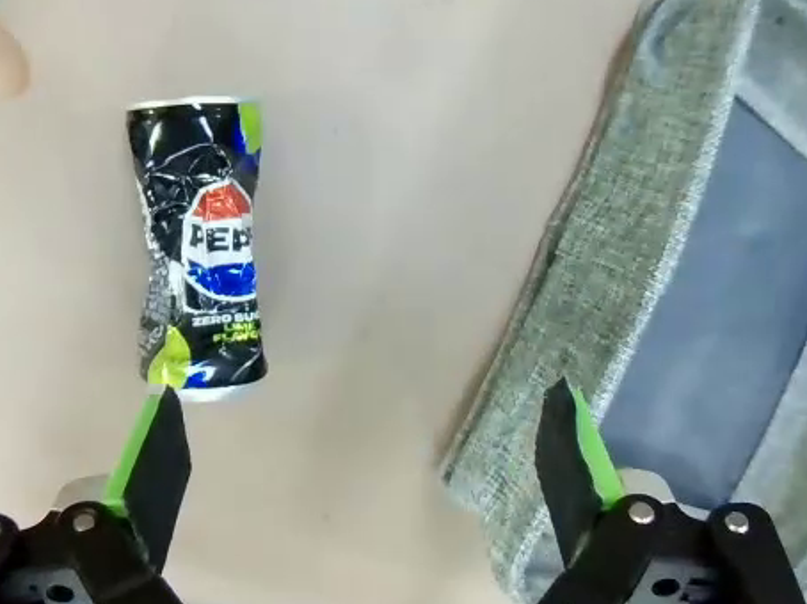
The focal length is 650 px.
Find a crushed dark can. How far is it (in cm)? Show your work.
Position in the image: (196, 146)
Edges: (193, 98), (199, 398)
Span in the image = sqrt((199 - 193)^2 + (398 - 98)^2) = 300 px
True span: about 10.7 cm
Distance = focal length * true span / span in the image = 650 * 10.7 / 300 = 23.2 cm
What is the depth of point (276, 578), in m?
0.300
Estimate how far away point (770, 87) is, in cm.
27.1
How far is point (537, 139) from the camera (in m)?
0.274
